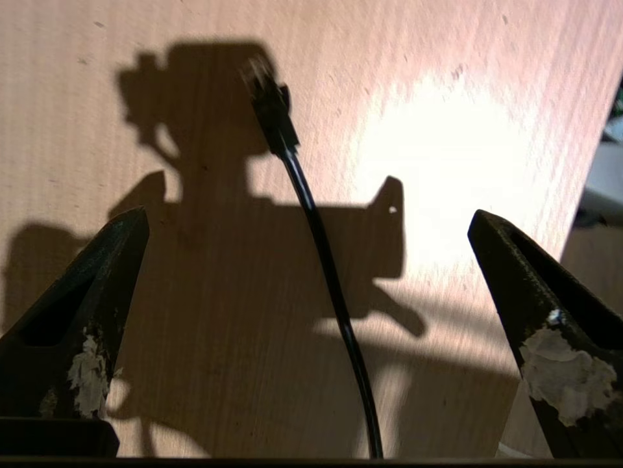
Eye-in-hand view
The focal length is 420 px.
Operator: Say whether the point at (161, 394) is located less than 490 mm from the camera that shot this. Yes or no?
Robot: Yes
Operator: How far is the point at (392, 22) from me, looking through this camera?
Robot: 188 mm
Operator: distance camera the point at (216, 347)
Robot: 222 mm
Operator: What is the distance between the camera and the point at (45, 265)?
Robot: 218 mm
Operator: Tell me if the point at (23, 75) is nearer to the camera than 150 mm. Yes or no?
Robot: No
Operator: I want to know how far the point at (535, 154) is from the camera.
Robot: 194 mm
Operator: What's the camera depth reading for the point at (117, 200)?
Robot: 208 mm
